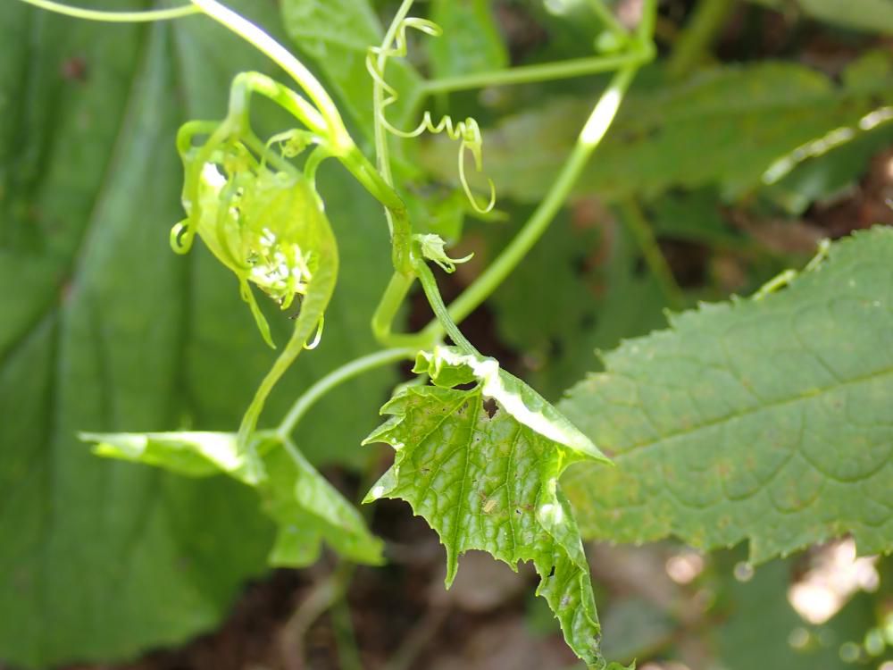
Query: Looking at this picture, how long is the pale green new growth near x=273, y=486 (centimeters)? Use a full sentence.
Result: The longest measurement of the pale green new growth near x=273, y=486 is around 5.1 cm.
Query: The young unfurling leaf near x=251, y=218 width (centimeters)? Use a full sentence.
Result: The span of the young unfurling leaf near x=251, y=218 from edge to edge is 1.9 cm.
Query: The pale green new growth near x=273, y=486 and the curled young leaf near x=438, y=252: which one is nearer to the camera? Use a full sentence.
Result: Comparing how far the pale green new growth near x=273, y=486 and the curled young leaf near x=438, y=252 are from the camera, the nearer is the curled young leaf.
